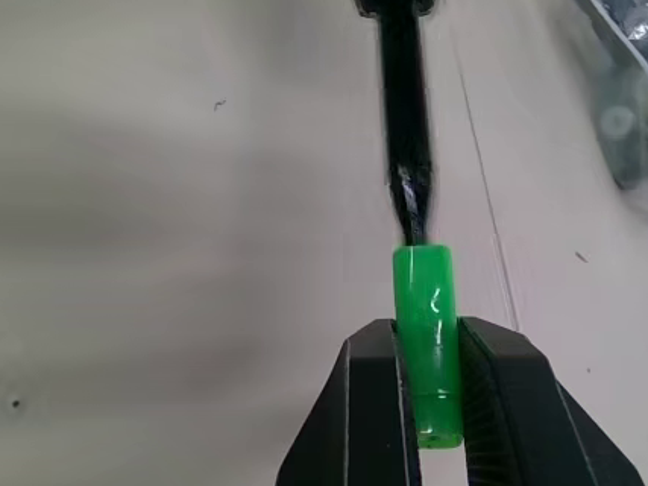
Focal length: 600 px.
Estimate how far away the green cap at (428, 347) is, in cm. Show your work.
True size: about 3.3 cm
Edges: (421, 245), (436, 449)
Size in pixels = sqrt((436 - 421)^2 + (449 - 245)^2) = 205 px
Depth = focal length * true size / size in pixels = 600 * 3.3 / 205 = 9.7 cm
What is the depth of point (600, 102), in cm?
43.1
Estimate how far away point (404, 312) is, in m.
0.099
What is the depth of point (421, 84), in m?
0.139
